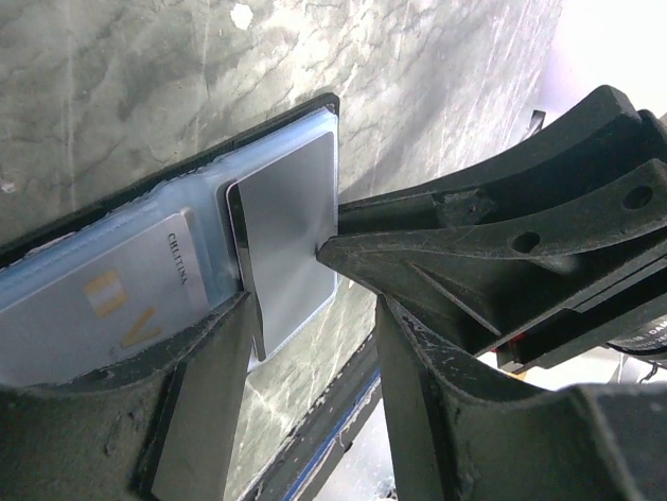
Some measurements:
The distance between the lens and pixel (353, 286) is 0.253 metres.
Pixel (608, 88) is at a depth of 0.147 metres.
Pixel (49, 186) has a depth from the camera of 0.092 metres.
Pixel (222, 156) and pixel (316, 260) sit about 0.066 metres from each other.
